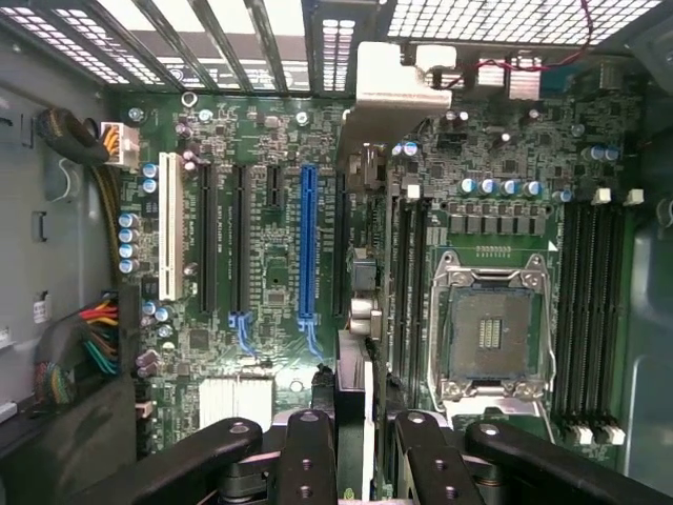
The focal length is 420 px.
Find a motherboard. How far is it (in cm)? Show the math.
Pixel: (487, 251)
Edges: (125, 274), (621, 274)
Span in pixels = 621 − 125 = 496 px
Physical span ≈ 31.3 cm
Distance = focal length × physical span / span in pixels = 420 × 31.3 / 496 = 26.5 cm
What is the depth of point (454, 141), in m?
0.25
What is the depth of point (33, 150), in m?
0.19
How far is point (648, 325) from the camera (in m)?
0.25
